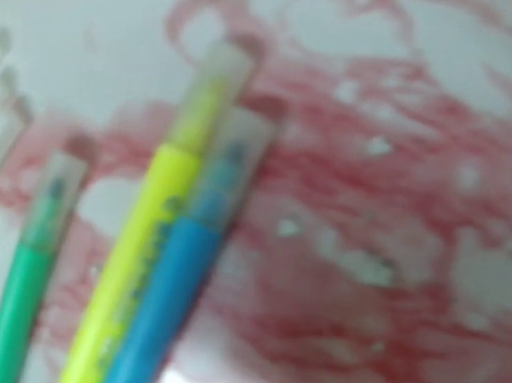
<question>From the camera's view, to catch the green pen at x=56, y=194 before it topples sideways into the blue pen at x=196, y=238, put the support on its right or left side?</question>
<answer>Right.</answer>
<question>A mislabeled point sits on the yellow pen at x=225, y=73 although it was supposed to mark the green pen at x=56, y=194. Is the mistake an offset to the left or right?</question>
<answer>Right.</answer>
